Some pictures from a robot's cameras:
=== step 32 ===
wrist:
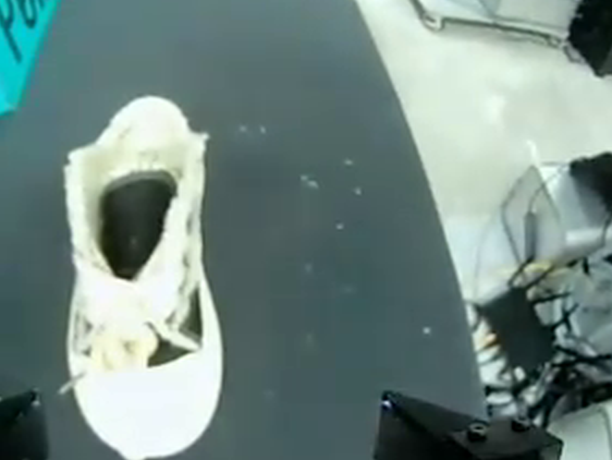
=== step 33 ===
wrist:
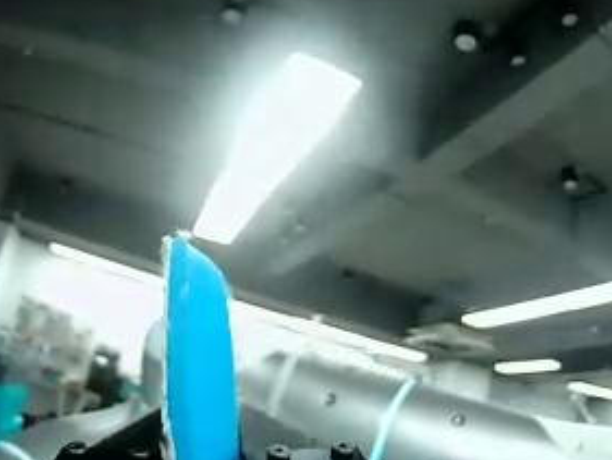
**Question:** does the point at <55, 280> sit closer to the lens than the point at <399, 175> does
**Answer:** No

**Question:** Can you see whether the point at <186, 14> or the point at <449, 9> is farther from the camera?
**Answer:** The point at <186, 14>

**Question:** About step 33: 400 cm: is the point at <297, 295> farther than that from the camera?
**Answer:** Yes

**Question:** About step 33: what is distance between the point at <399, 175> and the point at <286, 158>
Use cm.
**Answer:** 93.8 cm

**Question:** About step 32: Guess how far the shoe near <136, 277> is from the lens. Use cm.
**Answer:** 23.8 cm

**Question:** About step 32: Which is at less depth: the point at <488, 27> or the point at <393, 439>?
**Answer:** The point at <393, 439>

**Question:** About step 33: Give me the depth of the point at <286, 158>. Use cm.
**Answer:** 218.7 cm

